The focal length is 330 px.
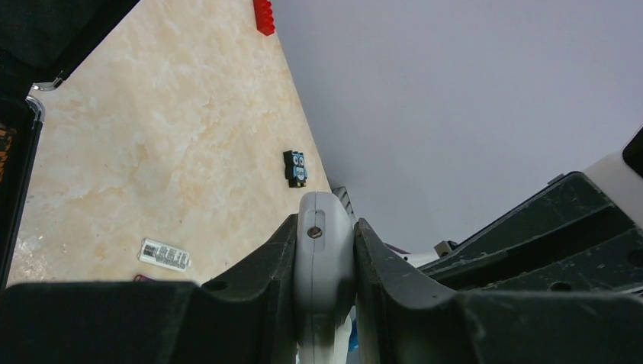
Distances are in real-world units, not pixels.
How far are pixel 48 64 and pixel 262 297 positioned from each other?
29.1cm

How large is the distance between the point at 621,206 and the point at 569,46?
0.581m

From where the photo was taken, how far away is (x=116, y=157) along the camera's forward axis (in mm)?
339

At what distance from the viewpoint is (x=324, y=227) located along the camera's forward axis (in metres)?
0.114

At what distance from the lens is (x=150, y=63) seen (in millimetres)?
396

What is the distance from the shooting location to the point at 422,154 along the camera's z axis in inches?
29.59

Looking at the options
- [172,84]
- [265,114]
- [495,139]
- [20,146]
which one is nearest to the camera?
[20,146]

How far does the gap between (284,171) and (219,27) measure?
0.264 m

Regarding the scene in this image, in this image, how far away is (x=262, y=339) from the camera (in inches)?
2.39

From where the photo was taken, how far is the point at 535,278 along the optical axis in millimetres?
145

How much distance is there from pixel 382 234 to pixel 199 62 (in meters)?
0.615

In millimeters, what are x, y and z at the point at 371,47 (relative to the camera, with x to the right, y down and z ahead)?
(106, -283, 692)

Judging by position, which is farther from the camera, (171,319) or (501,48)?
(501,48)

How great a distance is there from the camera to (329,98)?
2.530ft

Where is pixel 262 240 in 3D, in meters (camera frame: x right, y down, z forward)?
(-0.094, 0.094, 0.532)

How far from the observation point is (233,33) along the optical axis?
1.828 ft

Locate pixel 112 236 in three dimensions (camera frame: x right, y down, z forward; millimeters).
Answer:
(-204, 53, 321)

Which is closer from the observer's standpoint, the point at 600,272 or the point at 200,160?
the point at 600,272

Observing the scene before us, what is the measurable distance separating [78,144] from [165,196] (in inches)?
4.03

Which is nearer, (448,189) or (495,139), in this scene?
(495,139)

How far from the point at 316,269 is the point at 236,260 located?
0.393 metres

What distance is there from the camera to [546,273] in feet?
0.475

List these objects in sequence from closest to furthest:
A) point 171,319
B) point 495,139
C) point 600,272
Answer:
point 171,319 → point 600,272 → point 495,139
